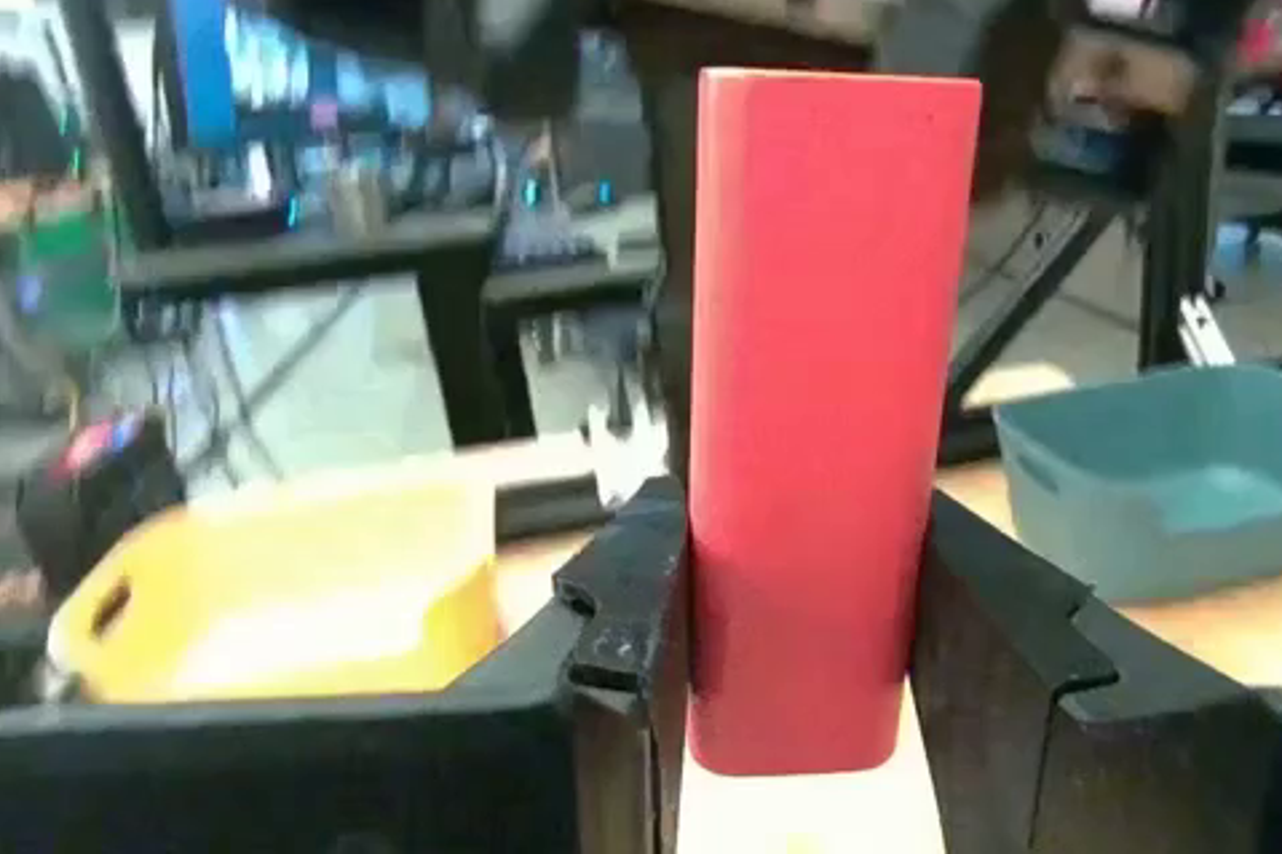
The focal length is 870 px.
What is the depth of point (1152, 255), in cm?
64.4
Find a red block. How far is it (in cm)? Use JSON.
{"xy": [833, 148], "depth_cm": 7.5}
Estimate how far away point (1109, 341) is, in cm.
305.5
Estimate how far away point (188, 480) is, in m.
2.702
